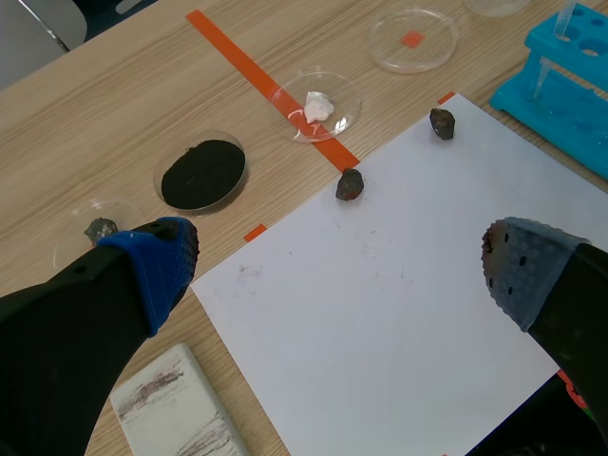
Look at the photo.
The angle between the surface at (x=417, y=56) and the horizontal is 1 degree.
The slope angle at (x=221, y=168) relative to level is 2 degrees.
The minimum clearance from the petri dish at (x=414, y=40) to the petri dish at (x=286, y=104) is 37 millimetres.
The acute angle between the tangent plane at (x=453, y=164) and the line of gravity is 90 degrees.
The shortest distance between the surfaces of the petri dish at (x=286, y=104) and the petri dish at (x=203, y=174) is 38 millimetres.
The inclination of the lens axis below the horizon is 61 degrees.
